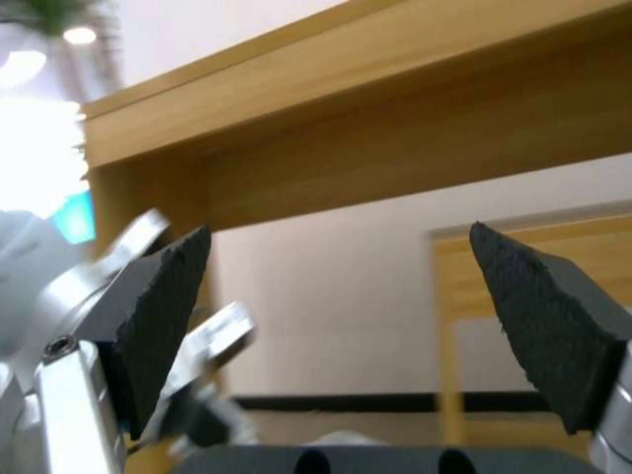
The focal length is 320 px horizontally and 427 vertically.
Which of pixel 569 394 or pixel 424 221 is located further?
pixel 424 221

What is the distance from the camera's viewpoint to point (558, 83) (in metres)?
0.680

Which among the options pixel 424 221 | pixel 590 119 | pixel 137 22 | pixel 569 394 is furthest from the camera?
pixel 137 22

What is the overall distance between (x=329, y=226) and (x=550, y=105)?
0.726 m

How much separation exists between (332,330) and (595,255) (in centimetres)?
90.7

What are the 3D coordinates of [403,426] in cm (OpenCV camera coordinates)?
(30.1, 49.6, 109.7)

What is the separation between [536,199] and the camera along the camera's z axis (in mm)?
1002

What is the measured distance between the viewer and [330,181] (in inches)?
34.35

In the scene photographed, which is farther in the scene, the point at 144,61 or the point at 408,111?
the point at 144,61

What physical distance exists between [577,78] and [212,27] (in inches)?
51.50

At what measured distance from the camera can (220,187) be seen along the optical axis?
3.257 feet

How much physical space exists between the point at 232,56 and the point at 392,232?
0.750m

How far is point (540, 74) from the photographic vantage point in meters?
0.685

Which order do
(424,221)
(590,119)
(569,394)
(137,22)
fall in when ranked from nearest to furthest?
(569,394) < (590,119) < (424,221) < (137,22)

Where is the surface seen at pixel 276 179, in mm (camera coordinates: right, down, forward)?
(-117, -121, 925)

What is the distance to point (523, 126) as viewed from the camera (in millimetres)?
715

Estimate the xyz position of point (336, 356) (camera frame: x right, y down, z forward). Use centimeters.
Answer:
(7.9, 35.6, 125.3)

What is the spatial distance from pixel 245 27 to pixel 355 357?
43.61 inches

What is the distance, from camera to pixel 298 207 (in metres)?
0.909

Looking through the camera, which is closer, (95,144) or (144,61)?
(95,144)

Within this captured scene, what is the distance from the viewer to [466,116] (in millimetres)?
751

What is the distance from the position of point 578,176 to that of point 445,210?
1.261ft

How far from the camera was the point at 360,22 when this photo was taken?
0.514 m
